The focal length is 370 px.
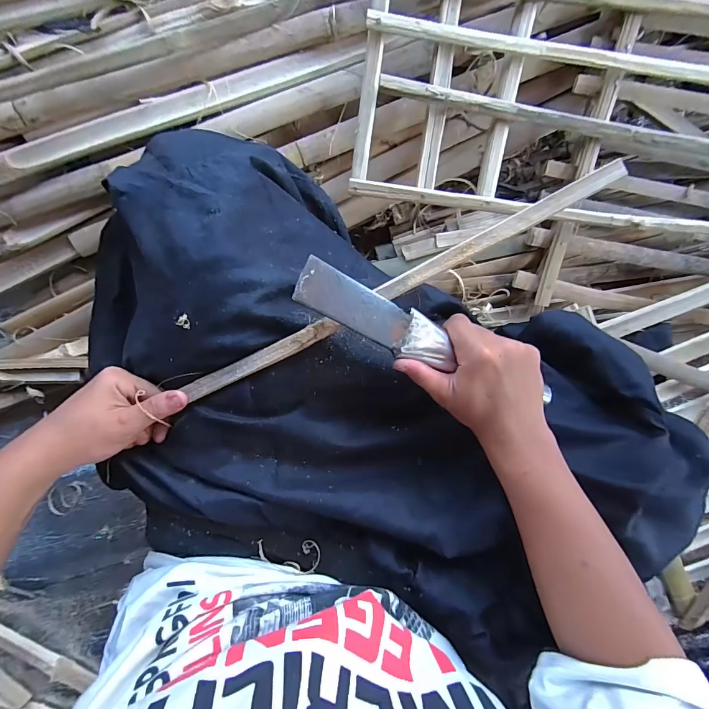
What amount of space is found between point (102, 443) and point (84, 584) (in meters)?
0.411

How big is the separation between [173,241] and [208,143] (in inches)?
4.17

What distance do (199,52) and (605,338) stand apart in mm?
520

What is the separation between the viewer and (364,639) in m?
0.246

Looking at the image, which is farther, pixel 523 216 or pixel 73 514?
pixel 73 514

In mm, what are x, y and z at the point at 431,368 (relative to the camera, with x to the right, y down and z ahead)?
(64, 12, 301)

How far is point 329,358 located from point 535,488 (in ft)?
0.654

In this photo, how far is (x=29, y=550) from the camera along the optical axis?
1.682 feet

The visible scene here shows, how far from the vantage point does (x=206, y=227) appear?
29.4 cm

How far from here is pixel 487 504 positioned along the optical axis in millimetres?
330

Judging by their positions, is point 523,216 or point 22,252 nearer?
point 523,216

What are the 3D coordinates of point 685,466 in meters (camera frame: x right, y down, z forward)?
(0.299, 0.101, 0.330)

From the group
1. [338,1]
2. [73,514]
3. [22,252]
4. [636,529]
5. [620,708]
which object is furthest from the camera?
[73,514]

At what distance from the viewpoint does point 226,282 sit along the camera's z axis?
28.7cm

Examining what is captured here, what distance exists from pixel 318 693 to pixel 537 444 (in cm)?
22.7

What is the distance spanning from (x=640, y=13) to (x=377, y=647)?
0.611m

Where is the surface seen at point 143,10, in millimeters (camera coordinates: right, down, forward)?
(-213, -347, 369)

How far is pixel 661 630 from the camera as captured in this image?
0.876 ft

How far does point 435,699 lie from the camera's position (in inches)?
9.46

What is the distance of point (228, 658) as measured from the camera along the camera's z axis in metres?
0.222

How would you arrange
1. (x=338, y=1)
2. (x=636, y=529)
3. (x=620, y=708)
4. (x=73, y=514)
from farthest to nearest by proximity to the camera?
(x=73, y=514) → (x=338, y=1) → (x=636, y=529) → (x=620, y=708)

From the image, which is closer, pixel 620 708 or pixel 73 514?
pixel 620 708

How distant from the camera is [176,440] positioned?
0.323m
